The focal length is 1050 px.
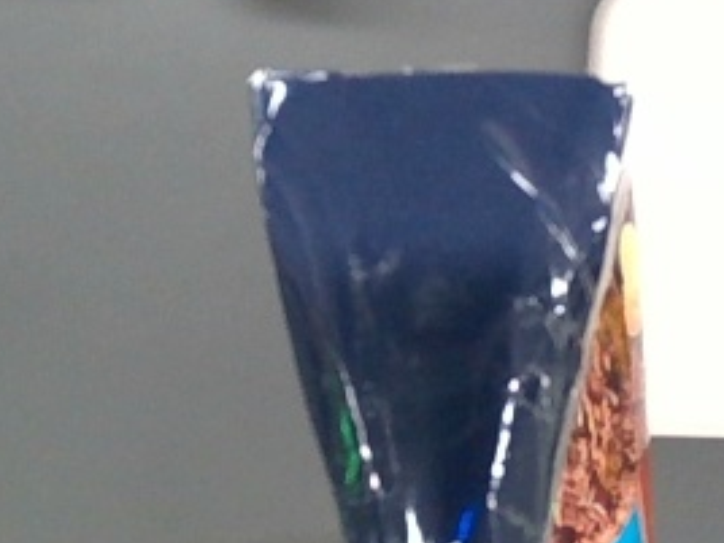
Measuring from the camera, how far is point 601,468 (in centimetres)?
14.5

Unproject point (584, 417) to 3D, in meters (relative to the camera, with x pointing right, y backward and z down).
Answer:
(0.031, -0.142, 0.020)

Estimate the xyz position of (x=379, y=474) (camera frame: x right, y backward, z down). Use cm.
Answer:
(0.2, -10.5, 2.0)

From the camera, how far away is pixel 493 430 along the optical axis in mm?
104

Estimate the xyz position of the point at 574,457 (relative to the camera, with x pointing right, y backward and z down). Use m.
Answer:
(0.029, -0.141, 0.026)

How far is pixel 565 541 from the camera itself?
14.1cm

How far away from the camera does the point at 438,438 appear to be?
0.105 meters

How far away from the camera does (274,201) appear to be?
0.373 ft

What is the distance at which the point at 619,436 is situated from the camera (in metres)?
0.149

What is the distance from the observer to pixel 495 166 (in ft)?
0.361

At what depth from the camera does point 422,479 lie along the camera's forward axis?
0.104m

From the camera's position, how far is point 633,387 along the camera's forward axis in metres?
0.153
